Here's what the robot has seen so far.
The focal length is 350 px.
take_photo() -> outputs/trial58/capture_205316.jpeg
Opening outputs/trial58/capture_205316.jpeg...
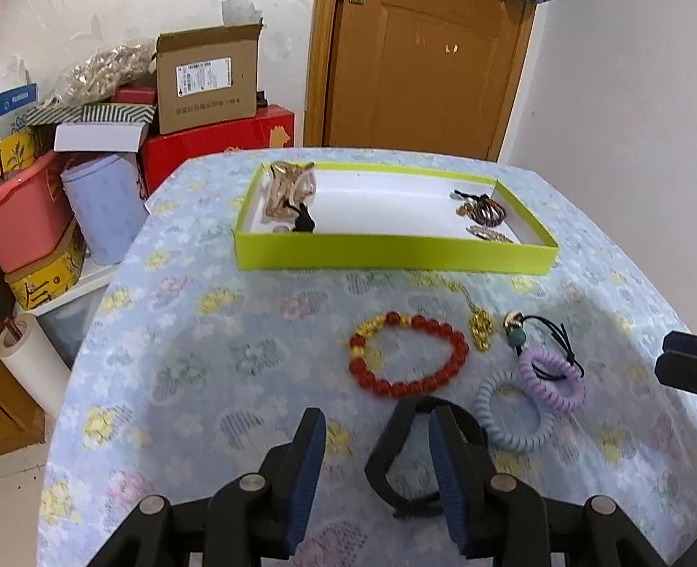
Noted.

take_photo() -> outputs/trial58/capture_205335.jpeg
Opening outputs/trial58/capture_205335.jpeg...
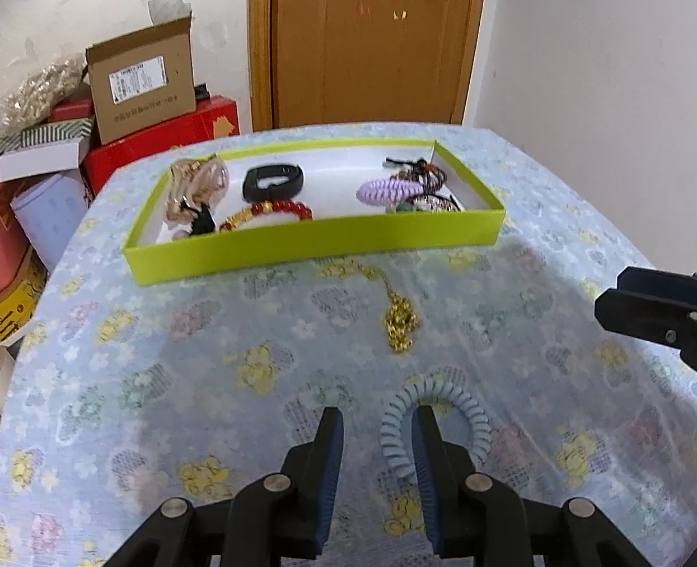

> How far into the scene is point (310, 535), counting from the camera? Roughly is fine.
I'd say 6 centimetres.
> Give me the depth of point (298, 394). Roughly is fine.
Close to 16 centimetres.
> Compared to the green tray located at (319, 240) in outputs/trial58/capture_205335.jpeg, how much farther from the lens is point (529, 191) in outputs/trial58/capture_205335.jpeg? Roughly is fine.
Close to 12 centimetres.
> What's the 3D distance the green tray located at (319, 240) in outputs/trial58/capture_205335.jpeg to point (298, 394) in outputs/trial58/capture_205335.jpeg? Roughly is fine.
I'd say 10 centimetres.
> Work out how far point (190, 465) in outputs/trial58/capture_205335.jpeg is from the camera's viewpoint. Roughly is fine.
It's roughly 13 centimetres from the lens.
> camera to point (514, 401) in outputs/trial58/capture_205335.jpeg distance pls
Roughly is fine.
Estimated at 16 centimetres.
